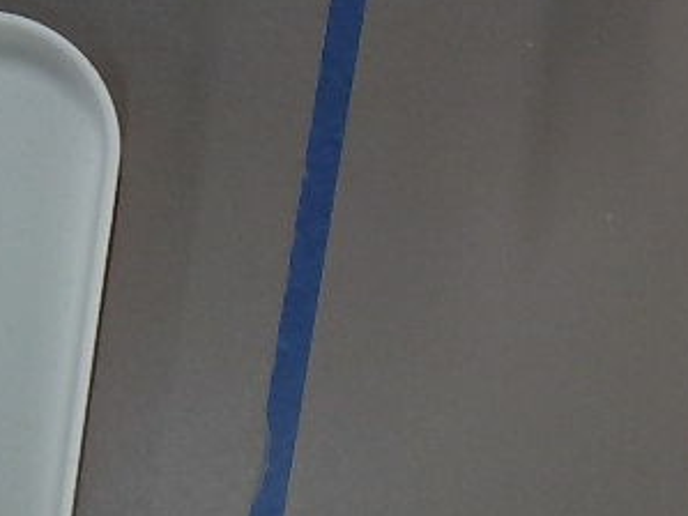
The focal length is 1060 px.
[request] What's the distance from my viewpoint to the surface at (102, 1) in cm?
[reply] 29.1 centimeters.
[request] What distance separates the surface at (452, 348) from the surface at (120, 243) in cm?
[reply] 10.1 centimeters.
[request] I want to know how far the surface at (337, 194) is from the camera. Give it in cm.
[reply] 30.4 centimeters.
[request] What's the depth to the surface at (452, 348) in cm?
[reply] 31.3 centimeters.
